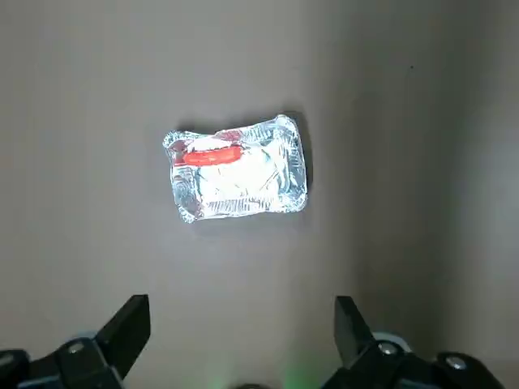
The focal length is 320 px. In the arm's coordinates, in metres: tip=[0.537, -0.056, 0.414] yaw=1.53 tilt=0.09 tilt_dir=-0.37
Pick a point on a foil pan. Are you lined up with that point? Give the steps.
Foil pan: at (246, 170)
Where the gripper would land: (266, 179)
Offset right in the picture ≈ -0.036 m
Offset up in the picture ≈ 0.016 m
Picture right, in the arm's axes = (cos(yaw), sin(yaw)) = (cos(1.53), sin(1.53)) = (0.041, 0.999)
Picture up, in the arm's axes = (-sin(yaw), cos(yaw)) = (-0.999, 0.041)
Move = offset right × picture right + offset up × picture up = -0.036 × (0.041, 0.999) + 0.016 × (-0.999, 0.041) = (-0.017, -0.035) m
Target = tip + move = (0.537, -0.056) + (-0.017, -0.035) = (0.520, -0.091) m
Length of the move = √((-0.017)² + (-0.035)²) = 0.039 m
Lined up (within 0.02 m)? 0.039 ≥ 0.02, so no
